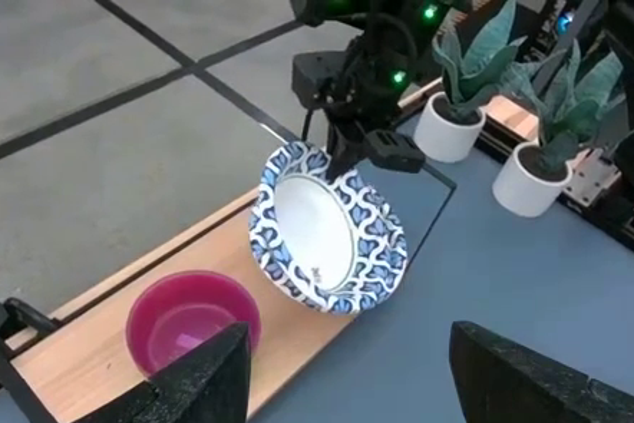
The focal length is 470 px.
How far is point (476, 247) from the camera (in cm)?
70.1
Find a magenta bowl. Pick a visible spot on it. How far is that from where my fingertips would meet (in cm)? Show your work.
Where the fingertips would meet: pixel (352, 344), depth ≈ 11.0 cm
Magenta bowl: pixel (195, 301), depth ≈ 46.0 cm
Ahead = object depth − fingertip depth = 46.0 − 11.0 = 35.0 cm
Right of the fingertips ≈ -12.3 cm
Down from the fingertips ≈ 1.9 cm
Distance = √(ahead² + right² + down²) = √(35.0² + (-12.3)² + 1.9²) = 37.1 cm
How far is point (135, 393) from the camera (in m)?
0.070
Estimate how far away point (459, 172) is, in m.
0.800
